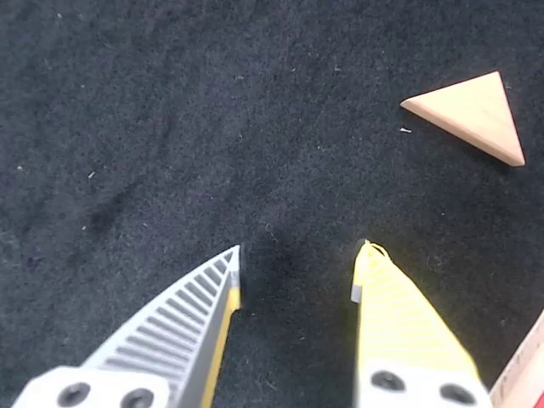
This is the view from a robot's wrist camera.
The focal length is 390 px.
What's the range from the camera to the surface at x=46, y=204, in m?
The estimated depth of the surface at x=46, y=204 from the camera is 0.139 m.

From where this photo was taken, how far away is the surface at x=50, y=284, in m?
The picture puts the surface at x=50, y=284 at a depth of 0.139 m.

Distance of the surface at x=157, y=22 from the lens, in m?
From the viewpoint of this photo, the surface at x=157, y=22 is 0.140 m away.

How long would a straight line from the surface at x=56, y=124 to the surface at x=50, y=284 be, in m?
From the surface at x=56, y=124 to the surface at x=50, y=284 it is 0.057 m.

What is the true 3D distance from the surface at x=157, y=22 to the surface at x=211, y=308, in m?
Between the surface at x=157, y=22 and the surface at x=211, y=308, the distance is 0.103 m.

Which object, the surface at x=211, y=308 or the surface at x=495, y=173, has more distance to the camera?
Of the surface at x=211, y=308 and the surface at x=495, y=173, the more distant from the viewpoint is the surface at x=495, y=173.

